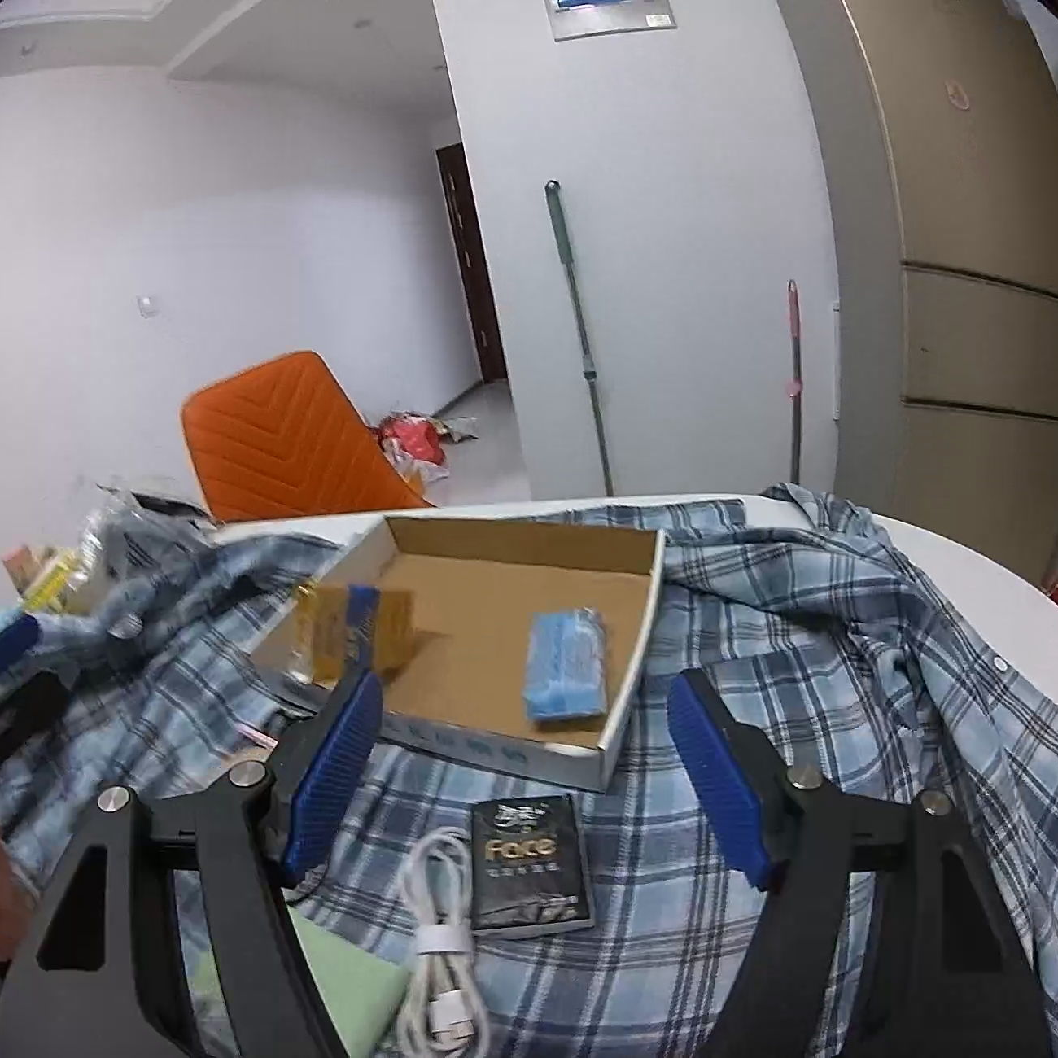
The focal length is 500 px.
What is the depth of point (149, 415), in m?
1.448
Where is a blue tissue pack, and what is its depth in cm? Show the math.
Location: (567, 644)
Opposite edges: (527, 665), (605, 664)
Span in pixels = sqrt((605 - 527)^2 + (665 - 664)^2) = 78 px
Real span ≈ 4.4 cm
Distance from the camera = focal length * real span / span in pixels = 500 * 4.4 / 78 = 28.2 cm
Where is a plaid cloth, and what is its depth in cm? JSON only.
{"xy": [829, 644], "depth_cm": 26.5}
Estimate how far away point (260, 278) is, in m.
1.885
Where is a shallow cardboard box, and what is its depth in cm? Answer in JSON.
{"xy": [481, 578], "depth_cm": 39.2}
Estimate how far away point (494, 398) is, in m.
3.840
